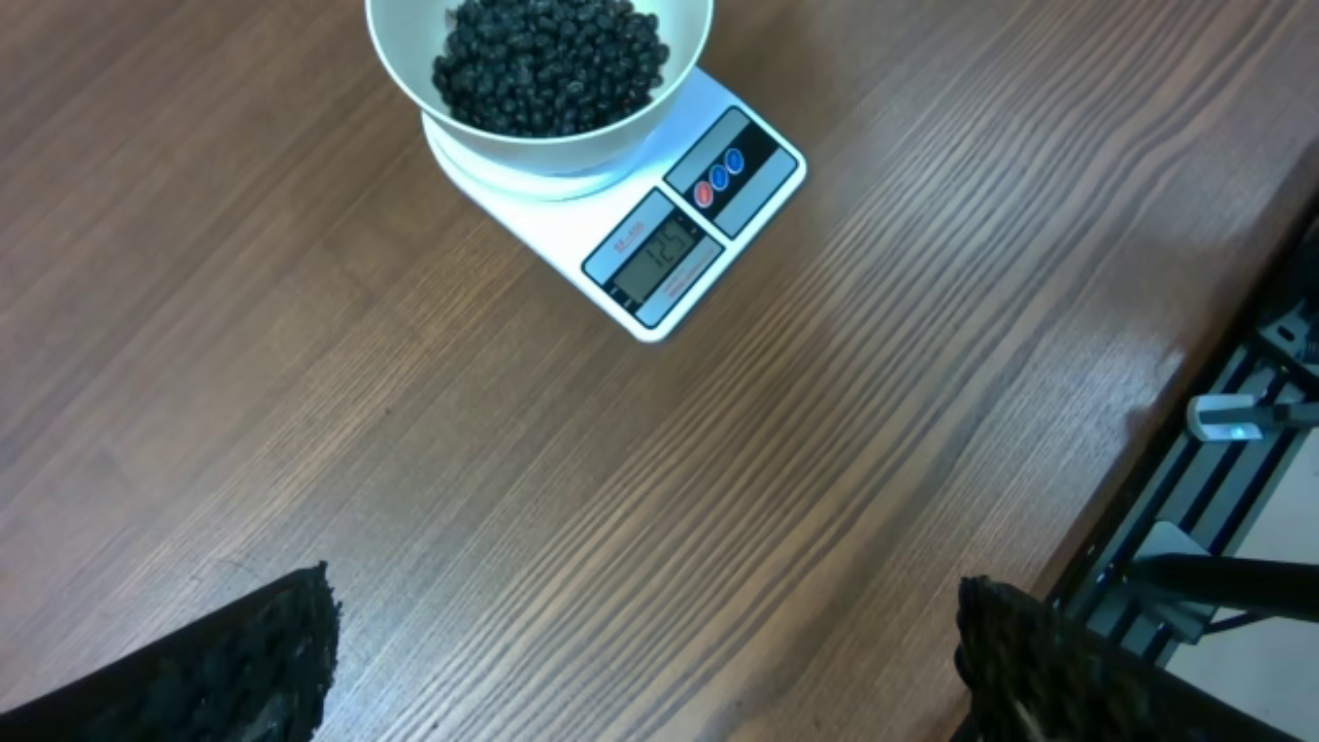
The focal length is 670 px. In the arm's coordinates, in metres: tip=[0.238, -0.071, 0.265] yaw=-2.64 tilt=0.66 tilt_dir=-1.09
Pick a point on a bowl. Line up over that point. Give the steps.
Bowl: at (540, 153)
Going straight down, the gripper lands at: (650, 535)
Error right in the picture ≈ -0.054 m
Error up in the picture ≈ 0.179 m
Picture right, in the arm's axes = (cos(yaw), sin(yaw)) = (cos(-2.64), sin(-2.64)) = (-0.877, -0.481)
Picture up, in the arm's axes = (-sin(yaw), cos(yaw)) = (0.481, -0.877)
Move = error right × picture right + error up × picture up = -0.054 × (-0.877, -0.481) + 0.179 × (0.481, -0.877) = (0.133, -0.131) m
Goal = tip + move = (0.238, -0.071) + (0.133, -0.131) = (0.371, -0.202) m
Length of the move = √(0.133² + (-0.131)²) = 0.187 m
Lined up to begin with (within 0.02 m)? 0.187 ≥ 0.02, so no
